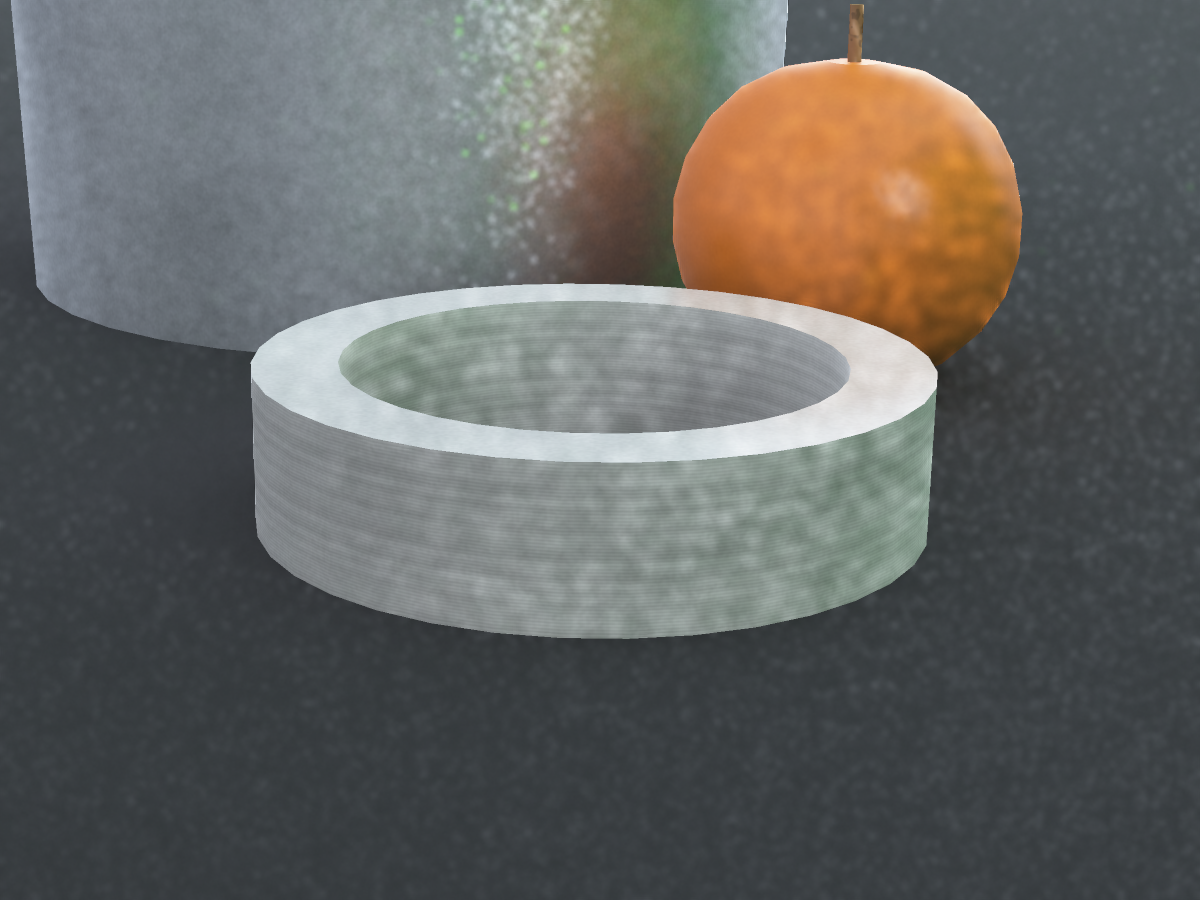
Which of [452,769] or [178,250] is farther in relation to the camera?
[178,250]

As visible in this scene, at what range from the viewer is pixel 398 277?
15.99 inches

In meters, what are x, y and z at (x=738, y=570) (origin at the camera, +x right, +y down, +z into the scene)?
(0.018, 0.016, 0.280)

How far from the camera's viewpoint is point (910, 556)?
12.00 inches

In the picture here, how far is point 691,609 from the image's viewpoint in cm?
27.9

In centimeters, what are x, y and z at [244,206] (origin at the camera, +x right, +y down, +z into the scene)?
(-6.7, -4.6, 40.5)

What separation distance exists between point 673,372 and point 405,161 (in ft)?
0.25

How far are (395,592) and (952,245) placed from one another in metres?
0.13

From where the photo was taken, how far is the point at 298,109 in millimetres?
397

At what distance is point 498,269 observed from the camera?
16.11 inches

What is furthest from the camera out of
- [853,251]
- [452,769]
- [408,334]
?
[853,251]

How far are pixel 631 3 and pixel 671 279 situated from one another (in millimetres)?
57

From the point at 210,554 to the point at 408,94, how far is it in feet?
0.40

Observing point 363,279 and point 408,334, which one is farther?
point 363,279

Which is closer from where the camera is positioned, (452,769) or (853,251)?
(452,769)

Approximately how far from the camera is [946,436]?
368mm

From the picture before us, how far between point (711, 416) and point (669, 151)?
0.276 feet

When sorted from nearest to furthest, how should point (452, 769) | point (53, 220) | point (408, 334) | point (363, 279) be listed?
point (452, 769)
point (408, 334)
point (363, 279)
point (53, 220)

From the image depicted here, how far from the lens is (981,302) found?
37.9 cm

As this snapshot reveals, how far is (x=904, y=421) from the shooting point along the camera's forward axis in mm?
294

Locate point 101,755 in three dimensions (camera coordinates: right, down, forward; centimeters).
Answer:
(-5.6, 3.5, 24.3)

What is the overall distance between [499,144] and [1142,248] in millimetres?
194

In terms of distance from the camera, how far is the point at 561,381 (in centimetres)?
35.9
